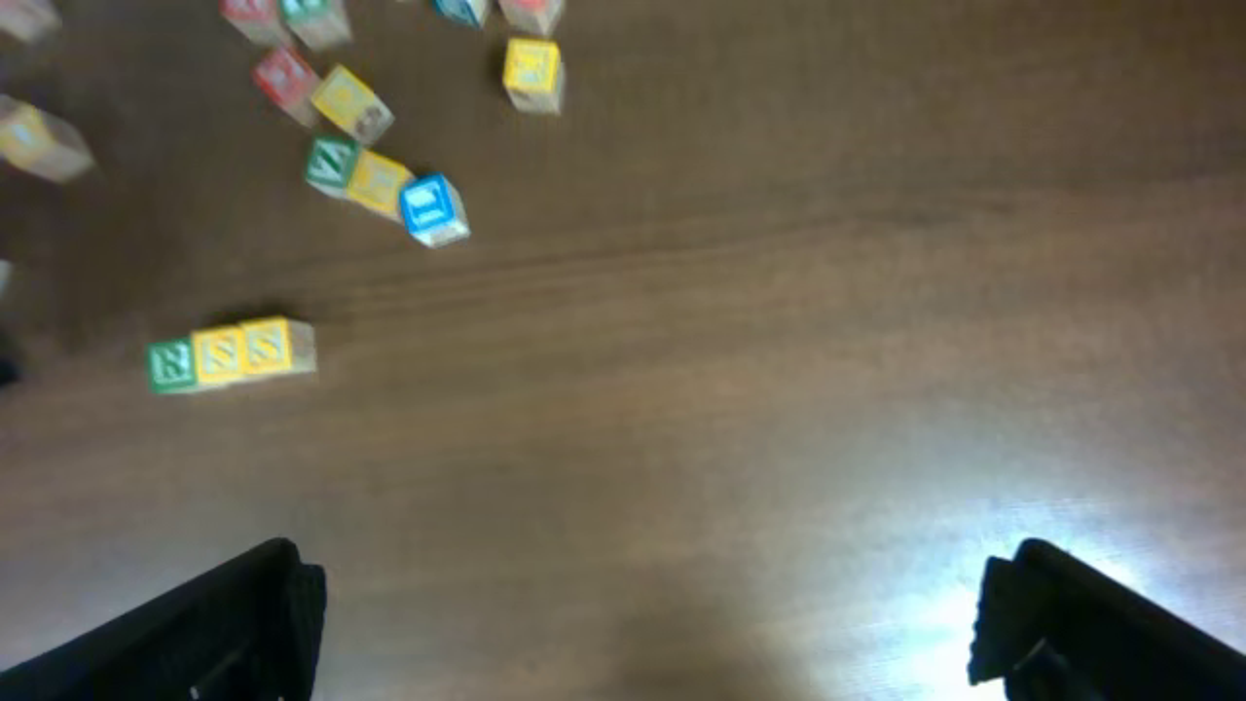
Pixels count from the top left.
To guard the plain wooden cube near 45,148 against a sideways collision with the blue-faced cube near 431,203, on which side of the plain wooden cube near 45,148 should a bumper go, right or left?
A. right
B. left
A.
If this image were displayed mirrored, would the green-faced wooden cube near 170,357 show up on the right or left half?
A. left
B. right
B.
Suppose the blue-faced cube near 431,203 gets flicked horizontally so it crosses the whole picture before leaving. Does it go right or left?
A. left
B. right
B.
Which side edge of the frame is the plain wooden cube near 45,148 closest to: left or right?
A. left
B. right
A.
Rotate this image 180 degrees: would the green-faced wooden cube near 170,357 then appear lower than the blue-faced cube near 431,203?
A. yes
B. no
B.
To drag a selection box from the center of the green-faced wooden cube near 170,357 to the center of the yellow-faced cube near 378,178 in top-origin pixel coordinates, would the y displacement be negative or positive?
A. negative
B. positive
A.
